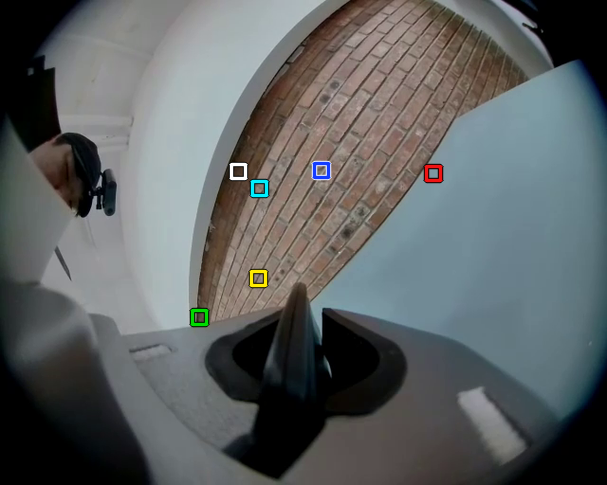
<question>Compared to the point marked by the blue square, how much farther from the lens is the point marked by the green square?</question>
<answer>~699 mm</answer>
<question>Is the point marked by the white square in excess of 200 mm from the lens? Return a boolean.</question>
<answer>true</answer>
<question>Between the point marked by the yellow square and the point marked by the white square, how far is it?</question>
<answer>~537 mm</answer>
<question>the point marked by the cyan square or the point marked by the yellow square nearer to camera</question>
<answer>the point marked by the cyan square</answer>
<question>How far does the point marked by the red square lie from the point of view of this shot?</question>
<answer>~332 mm</answer>
